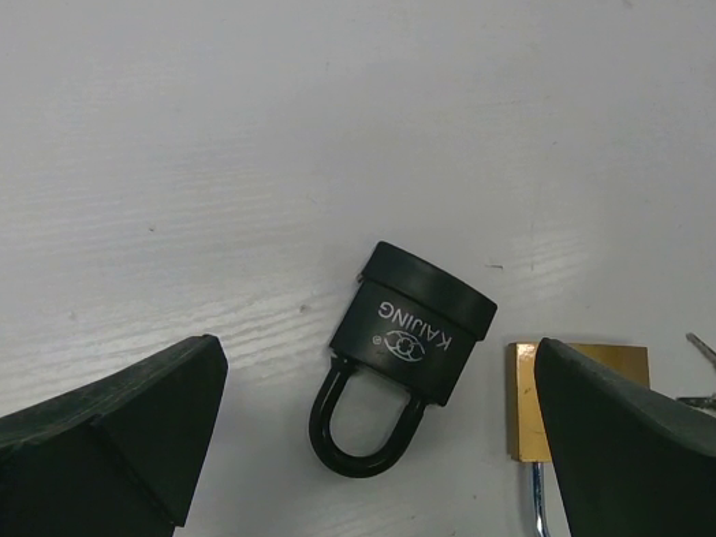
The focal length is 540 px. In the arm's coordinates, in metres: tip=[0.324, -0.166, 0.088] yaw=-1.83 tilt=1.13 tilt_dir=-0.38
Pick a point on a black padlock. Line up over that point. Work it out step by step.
Black padlock: pixel (413, 323)
Where the gripper would land: (347, 361)
Offset right in the image ≈ 0.024 m
Offset up in the image ≈ 0.015 m
Image right, in the arm's axes = (cos(yaw), sin(yaw)) = (cos(-1.83), sin(-1.83)) = (-0.256, -0.967)
Image up, in the arm's axes = (-sin(yaw), cos(yaw)) = (0.967, -0.256)
Move = offset right · image right + offset up · image up = 0.024 · (-0.256, -0.967) + 0.015 · (0.967, -0.256) = (0.008, -0.027) m
Target = tip + move = (0.324, -0.166) + (0.008, -0.027) = (0.332, -0.193) m
Distance to move = √(0.008² + (-0.027)²) = 0.028 m
Already lined up (within 0.02 m)? 0.028 ≥ 0.02, so no
